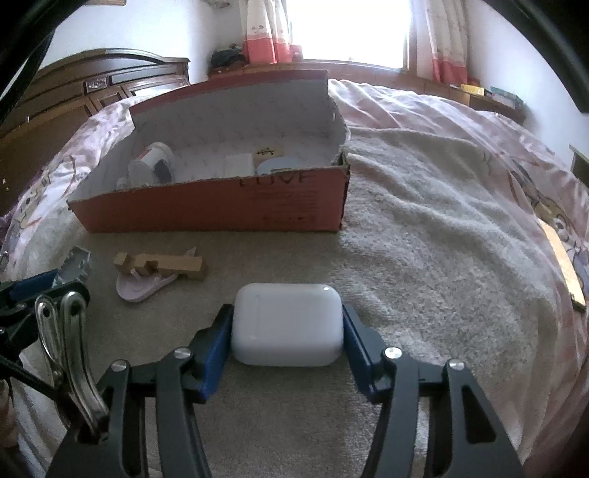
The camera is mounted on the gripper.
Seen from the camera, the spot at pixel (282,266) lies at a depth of 0.14 metres.
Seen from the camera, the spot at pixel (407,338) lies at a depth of 0.11 metres.
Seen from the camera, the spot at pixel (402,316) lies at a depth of 0.11 metres.
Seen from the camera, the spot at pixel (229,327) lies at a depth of 0.10 metres.
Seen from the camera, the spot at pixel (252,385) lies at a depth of 0.10 metres.
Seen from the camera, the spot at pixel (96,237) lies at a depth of 0.18 metres.
